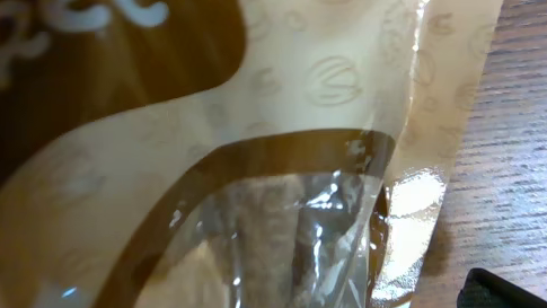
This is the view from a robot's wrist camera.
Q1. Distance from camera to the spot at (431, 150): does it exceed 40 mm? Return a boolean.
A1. true

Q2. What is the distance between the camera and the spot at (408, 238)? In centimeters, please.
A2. 9.4 cm

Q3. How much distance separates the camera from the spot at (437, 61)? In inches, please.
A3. 3.1 in

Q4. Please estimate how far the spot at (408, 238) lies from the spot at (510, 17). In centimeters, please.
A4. 5.5 cm

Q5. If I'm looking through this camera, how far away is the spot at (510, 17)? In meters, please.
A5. 0.074 m

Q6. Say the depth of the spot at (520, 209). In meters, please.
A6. 0.092 m

